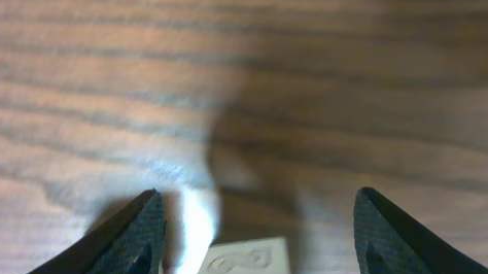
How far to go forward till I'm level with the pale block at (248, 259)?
Close to 0.5 inches.
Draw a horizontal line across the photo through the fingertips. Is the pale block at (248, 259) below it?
Yes.
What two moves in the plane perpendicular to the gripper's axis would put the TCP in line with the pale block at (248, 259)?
Move 0.1 inches to the left and 1.4 inches down.
